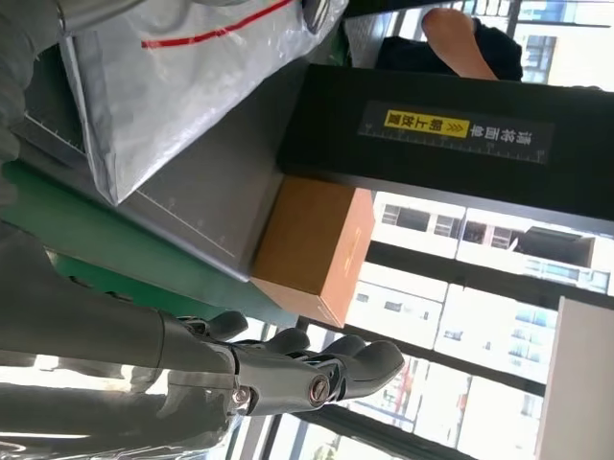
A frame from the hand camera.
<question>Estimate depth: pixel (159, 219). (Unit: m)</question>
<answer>Around 0.327 m.</answer>
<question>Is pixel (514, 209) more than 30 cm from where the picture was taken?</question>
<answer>yes</answer>
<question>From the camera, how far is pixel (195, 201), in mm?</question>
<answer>Around 364 mm.</answer>
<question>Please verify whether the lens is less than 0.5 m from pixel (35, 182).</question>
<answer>yes</answer>
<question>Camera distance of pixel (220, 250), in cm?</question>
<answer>It's roughly 42.4 cm from the lens.</answer>
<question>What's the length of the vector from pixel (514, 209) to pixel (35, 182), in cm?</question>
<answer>Roughly 42.4 cm.</answer>
